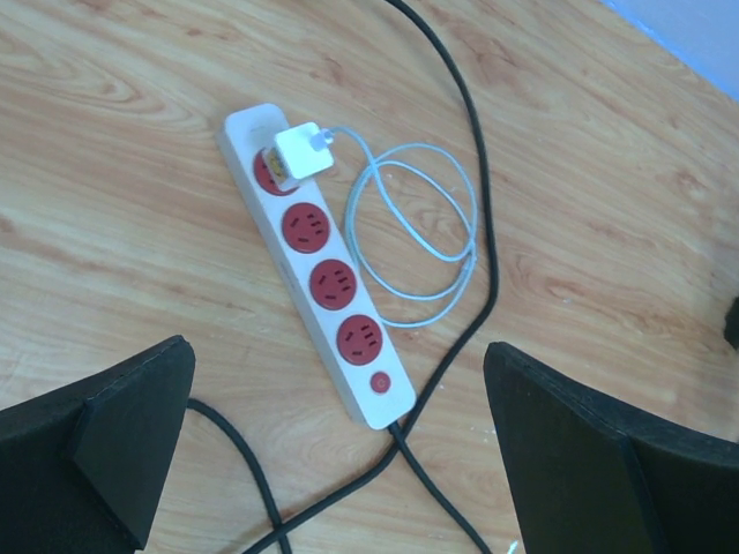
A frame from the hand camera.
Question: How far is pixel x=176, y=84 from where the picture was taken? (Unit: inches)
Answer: 13.9

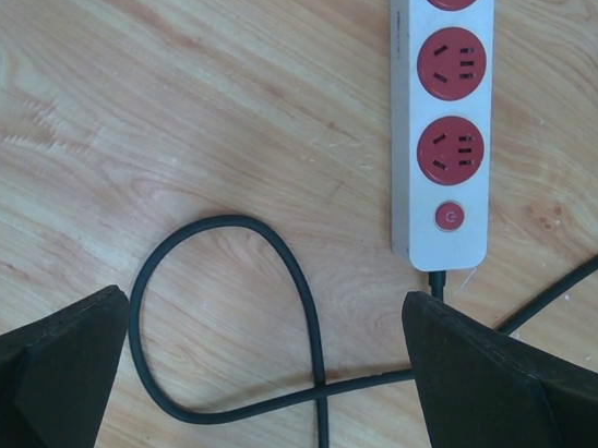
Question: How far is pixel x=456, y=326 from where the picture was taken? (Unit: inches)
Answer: 4.4

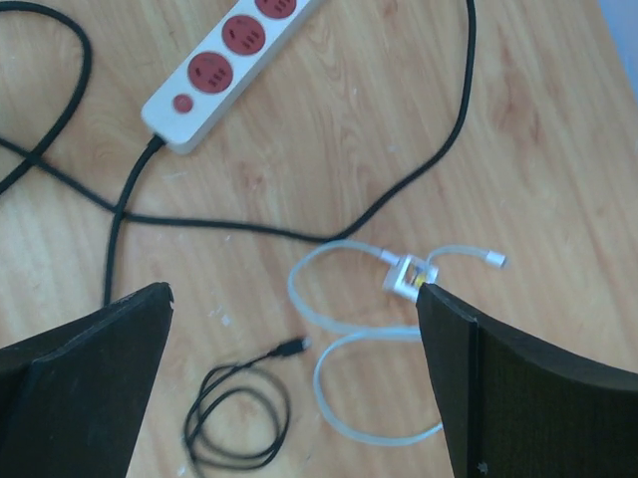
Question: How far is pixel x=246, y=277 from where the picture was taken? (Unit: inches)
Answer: 14.6

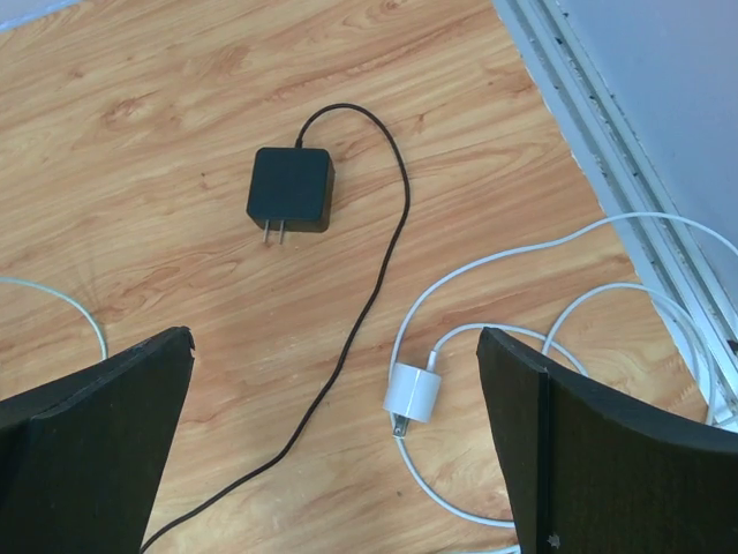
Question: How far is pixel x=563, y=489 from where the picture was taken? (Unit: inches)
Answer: 3.6

